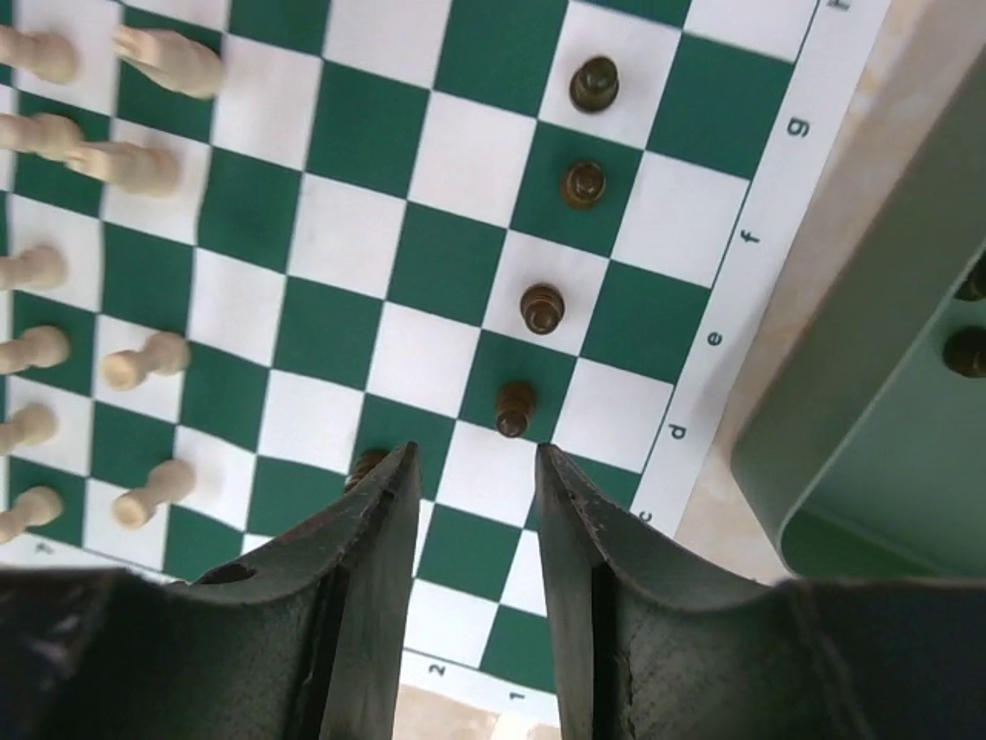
**Question:** Which object is farther from the gripper's fingertips in 3D space, the board at <361, 222> or the cream turned chessmen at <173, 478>?
**Answer:** cream turned chessmen

**Question:** Pretend the robot grabs the cream turned chessmen and brings it to the small dark brown plastic pawn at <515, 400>. Does the gripper carry it left or right in the frame?
**Answer:** right

**Question:** Using the small dark brown plastic pawn as the origin, is the board at <361, 222> up or down along the image's vertical axis?
**Answer:** up

**Question:** Would the fingertips end up beyond the small dark brown plastic pawn if the gripper moved forward exactly 3 inches? (yes/no)
**Answer:** Yes

